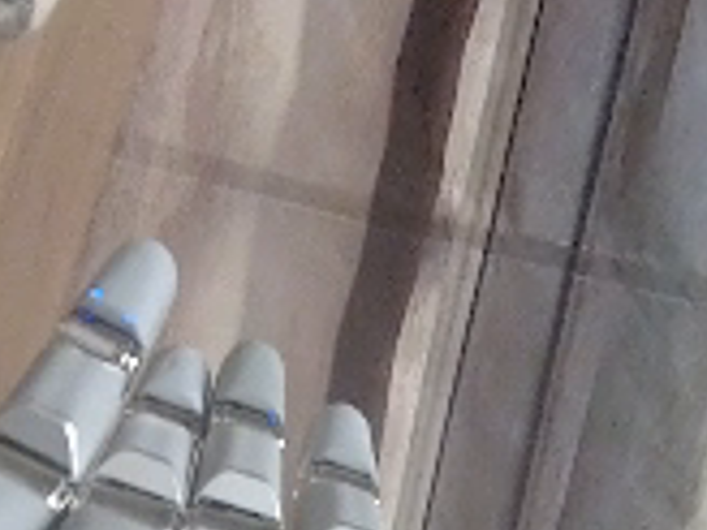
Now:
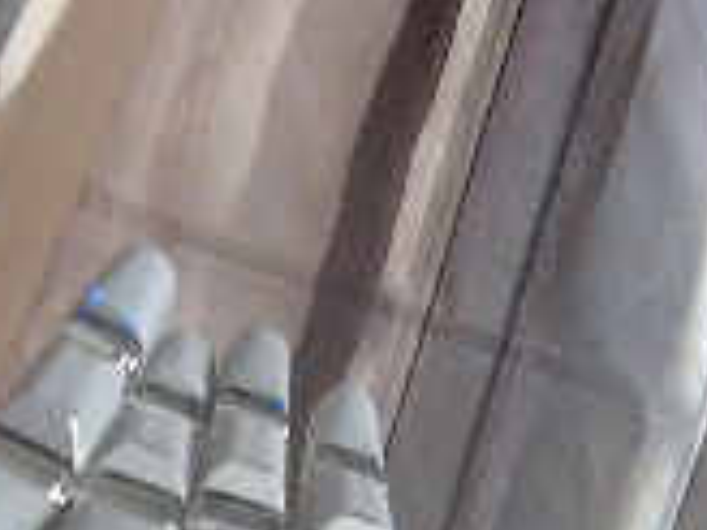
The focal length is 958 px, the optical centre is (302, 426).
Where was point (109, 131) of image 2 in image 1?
[139, 72]
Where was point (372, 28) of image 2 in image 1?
out of view
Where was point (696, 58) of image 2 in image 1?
out of view
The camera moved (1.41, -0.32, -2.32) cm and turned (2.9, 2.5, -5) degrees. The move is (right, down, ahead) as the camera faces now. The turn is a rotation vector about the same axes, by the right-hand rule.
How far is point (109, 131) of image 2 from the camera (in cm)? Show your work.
Match in image 1: (139, 72)
Lens distortion: small, but non-square pixels can throw off triangulation
Estimated depth ≈ 55.9 cm
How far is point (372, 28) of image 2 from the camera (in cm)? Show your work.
Match in image 1: out of view, so can't triangulate
Estimated depth ≈ 57.0 cm
